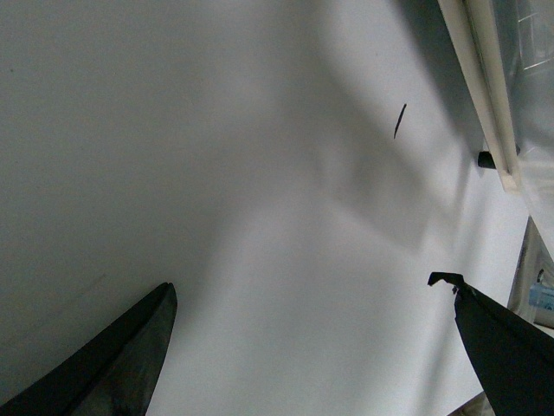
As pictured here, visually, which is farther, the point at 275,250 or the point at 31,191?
the point at 275,250

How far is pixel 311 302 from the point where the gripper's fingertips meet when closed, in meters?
0.055

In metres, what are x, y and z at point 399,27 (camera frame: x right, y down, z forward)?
(0.062, -0.093, 0.172)

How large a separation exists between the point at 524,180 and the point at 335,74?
0.785 ft

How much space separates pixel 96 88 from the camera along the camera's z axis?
78 millimetres

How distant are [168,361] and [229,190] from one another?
5.5 cm

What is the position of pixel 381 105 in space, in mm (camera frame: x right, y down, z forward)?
(52, -53, 171)

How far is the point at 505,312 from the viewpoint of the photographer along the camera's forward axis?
3.31 inches

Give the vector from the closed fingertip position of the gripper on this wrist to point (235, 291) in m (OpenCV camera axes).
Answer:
(-0.023, 0.005, 0.016)

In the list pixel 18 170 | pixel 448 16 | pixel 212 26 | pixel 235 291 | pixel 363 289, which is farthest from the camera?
pixel 363 289

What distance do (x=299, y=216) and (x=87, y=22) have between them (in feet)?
0.300

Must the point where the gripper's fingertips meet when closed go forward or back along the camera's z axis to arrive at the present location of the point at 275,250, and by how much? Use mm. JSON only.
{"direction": "forward", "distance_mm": 29}

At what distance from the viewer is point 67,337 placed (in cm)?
8.2

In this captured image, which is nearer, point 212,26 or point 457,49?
point 212,26

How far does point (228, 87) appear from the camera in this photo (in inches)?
4.05

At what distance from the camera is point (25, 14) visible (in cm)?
6.7

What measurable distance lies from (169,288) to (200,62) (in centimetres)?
6.2

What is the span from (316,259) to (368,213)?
4.6 cm

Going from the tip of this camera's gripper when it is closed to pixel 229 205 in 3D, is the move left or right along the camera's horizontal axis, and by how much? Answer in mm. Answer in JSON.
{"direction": "left", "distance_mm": 24}

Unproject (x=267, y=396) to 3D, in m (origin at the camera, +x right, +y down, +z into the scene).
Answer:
(-0.004, 0.074, 0.139)

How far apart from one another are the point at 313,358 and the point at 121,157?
0.126m

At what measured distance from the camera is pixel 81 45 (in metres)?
0.074

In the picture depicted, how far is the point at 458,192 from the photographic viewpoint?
30.1 centimetres

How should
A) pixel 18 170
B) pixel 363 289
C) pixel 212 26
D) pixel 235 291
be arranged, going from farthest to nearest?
pixel 363 289 → pixel 235 291 → pixel 212 26 → pixel 18 170

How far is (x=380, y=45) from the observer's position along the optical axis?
161mm

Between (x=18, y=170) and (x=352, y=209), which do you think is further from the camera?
(x=352, y=209)

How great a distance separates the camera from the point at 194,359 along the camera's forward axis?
0.355 feet
